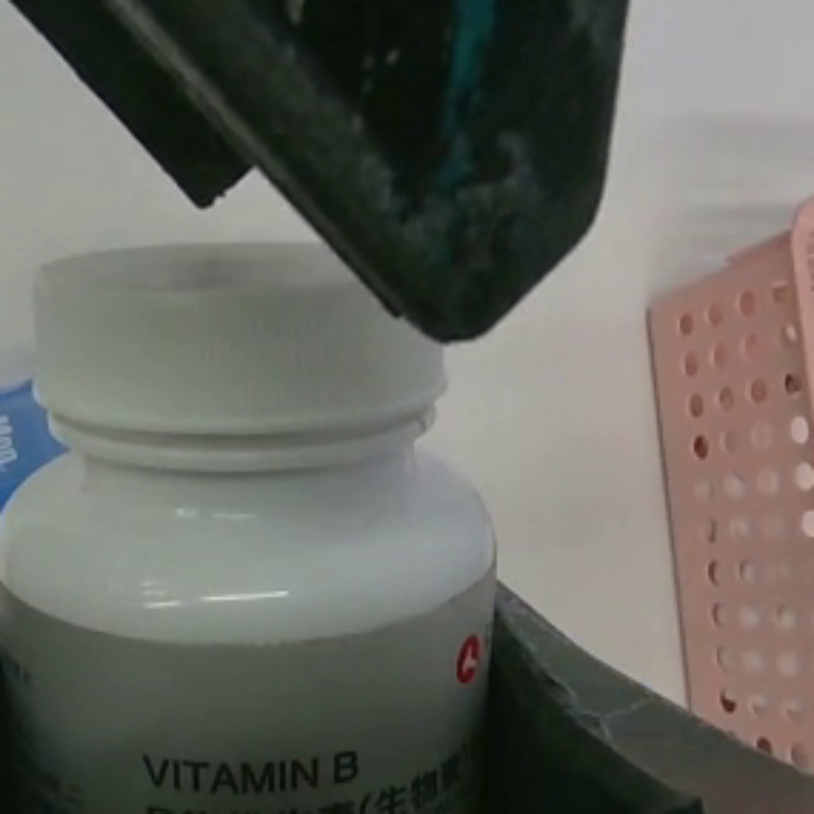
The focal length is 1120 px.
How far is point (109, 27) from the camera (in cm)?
11.5
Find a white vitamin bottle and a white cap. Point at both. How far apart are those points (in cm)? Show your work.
White vitamin bottle: at (247, 584), depth ≈ 9.1 cm
White cap: at (169, 338), depth ≈ 8.9 cm
Offset across the image ≈ 2.1 cm
Depth offset = 9.1 − 8.9 = 0.2 cm
Distance = √(offset across the image² + depth offset²) = √(2.1² + 0.2²) = 2.1 cm
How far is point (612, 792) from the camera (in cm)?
7.7
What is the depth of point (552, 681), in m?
0.101
